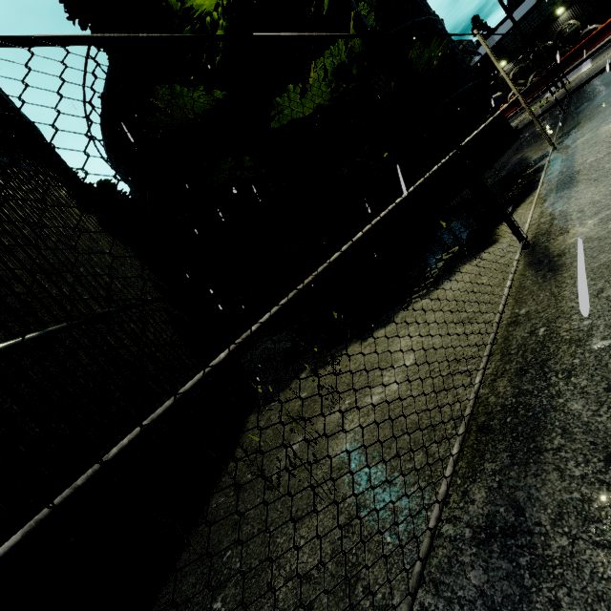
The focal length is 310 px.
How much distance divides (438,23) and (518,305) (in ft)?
51.8

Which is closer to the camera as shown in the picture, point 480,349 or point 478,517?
point 478,517

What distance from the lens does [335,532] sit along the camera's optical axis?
214 cm

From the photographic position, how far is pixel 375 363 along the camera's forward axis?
4.02 metres

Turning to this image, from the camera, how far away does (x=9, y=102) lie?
23.8 ft

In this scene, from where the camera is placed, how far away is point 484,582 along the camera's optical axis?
1.34 m

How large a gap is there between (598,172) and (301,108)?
4.73m

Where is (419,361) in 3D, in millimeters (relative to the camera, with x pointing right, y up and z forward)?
(1230, -602, 3293)

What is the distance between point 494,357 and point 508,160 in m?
10.4

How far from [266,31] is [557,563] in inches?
363

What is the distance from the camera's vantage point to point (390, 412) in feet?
9.42

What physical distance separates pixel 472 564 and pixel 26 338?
4529 millimetres

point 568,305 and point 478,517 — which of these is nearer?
point 478,517

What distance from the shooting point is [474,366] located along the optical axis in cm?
260

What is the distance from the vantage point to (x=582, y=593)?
114 centimetres

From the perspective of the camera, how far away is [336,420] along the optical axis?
3.46 meters

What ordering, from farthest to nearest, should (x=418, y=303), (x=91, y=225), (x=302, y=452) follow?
(x=91, y=225), (x=418, y=303), (x=302, y=452)

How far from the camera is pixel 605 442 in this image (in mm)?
1503

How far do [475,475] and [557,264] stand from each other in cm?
240

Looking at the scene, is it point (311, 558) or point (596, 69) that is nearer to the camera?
point (311, 558)

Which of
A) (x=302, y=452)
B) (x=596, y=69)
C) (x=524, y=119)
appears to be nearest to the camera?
(x=302, y=452)

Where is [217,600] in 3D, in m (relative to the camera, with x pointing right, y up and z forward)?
(-0.69, -2.30, 2.38)

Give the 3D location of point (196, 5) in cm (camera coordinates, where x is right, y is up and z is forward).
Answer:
(-205, 564, 573)
